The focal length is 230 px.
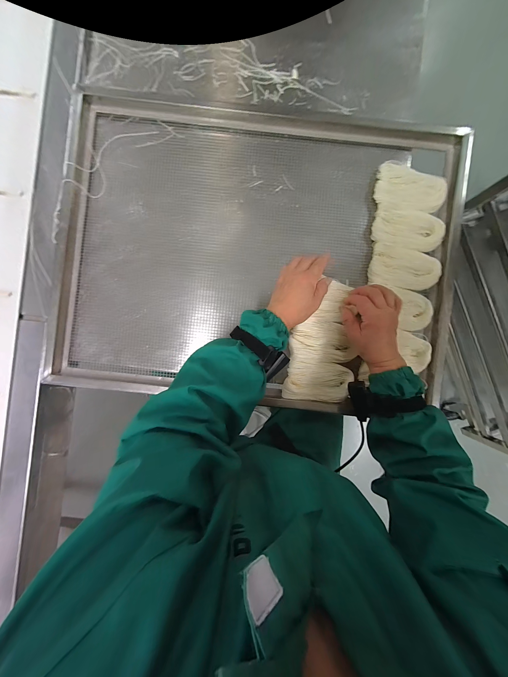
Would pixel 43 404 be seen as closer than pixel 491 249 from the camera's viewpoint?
Yes

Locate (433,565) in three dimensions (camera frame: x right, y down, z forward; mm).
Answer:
(172, 218, 217)

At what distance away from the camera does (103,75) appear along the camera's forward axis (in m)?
0.47

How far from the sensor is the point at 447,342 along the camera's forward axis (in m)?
0.96

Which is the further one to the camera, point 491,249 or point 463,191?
point 491,249

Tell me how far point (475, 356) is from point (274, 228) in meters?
0.94

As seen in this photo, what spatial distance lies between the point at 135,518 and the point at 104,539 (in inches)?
0.87

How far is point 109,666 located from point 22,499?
556 mm

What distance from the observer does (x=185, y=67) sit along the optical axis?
0.47 m

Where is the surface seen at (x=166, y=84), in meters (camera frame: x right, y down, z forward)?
(-0.184, -0.533, 0.473)

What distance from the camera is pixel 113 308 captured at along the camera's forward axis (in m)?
0.48

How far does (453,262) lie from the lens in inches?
31.25

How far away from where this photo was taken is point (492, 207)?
633mm

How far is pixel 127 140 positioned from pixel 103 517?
2.130 feet

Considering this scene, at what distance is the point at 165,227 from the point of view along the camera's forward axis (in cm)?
47.8

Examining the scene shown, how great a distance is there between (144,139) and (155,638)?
0.70 meters

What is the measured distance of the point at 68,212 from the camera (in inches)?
18.16

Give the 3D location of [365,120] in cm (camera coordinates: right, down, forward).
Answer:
(23.2, -45.5, 47.1)

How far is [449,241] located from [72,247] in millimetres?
769

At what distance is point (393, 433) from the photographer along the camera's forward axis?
34.5cm

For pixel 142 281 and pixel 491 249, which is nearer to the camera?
pixel 142 281
